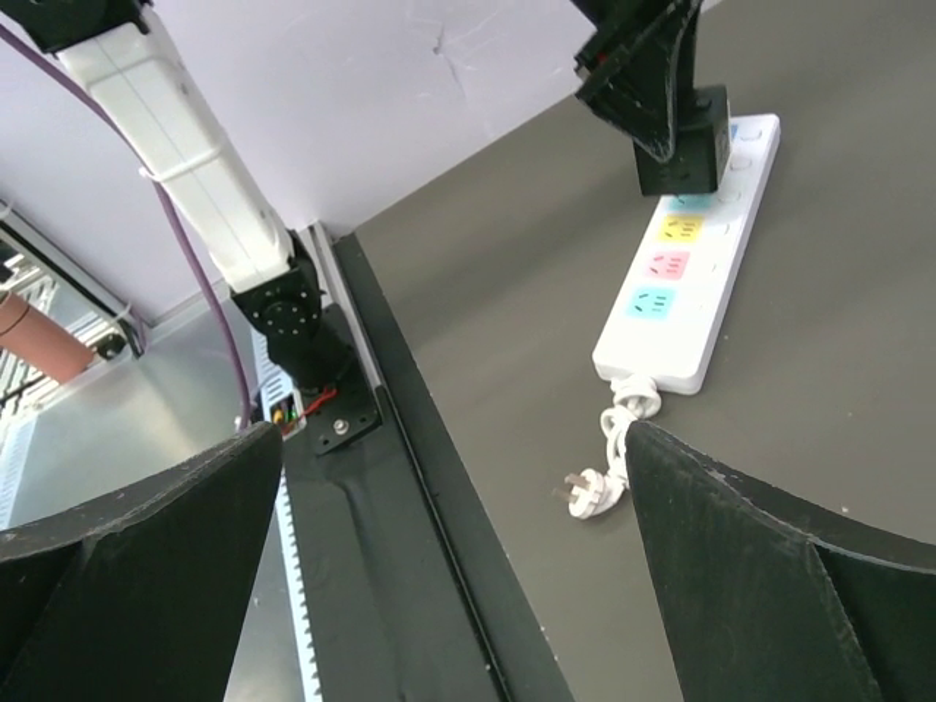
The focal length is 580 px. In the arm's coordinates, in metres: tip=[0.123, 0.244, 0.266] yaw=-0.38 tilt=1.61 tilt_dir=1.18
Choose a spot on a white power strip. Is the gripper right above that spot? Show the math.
White power strip: pixel (658, 340)
Going straight down, the gripper lands at: (627, 670)
Offset right in the picture ≈ 0.068 m
Offset up in the picture ≈ 0.207 m
Picture right, in the arm's axes = (cos(yaw), sin(yaw)) = (cos(-0.38), sin(-0.38)) = (0.929, -0.371)
Picture up, in the arm's axes = (-sin(yaw), cos(yaw)) = (0.371, 0.929)
Move = offset right * picture right + offset up * picture up = 0.068 * (0.929, -0.371) + 0.207 * (0.371, 0.929) = (0.140, 0.167) m
New position = tip + move = (0.123, 0.244) + (0.140, 0.167) = (0.263, 0.411) m
Distance to move = sqrt(0.140^2 + 0.167^2) = 0.218 m
Lined up (within 0.02 m)? 0.218 >= 0.02, so no
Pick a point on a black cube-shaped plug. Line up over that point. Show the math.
Black cube-shaped plug: pixel (693, 171)
Going straight down, the gripper lands at: (627, 670)
Offset right in the picture ≈ 0.126 m
Offset up in the picture ≈ 0.309 m
Picture right, in the arm's axes = (cos(yaw), sin(yaw)) = (cos(-0.38), sin(-0.38)) = (0.929, -0.371)
Picture up, in the arm's axes = (-sin(yaw), cos(yaw)) = (0.371, 0.929)
Move = offset right * picture right + offset up * picture up = 0.126 * (0.929, -0.371) + 0.309 * (0.371, 0.929) = (0.232, 0.240) m
New position = tip + move = (0.123, 0.244) + (0.232, 0.240) = (0.355, 0.484) m
Distance to move = sqrt(0.232^2 + 0.240^2) = 0.334 m
Lined up before the move (within 0.02 m)? 0.334 >= 0.02, so no
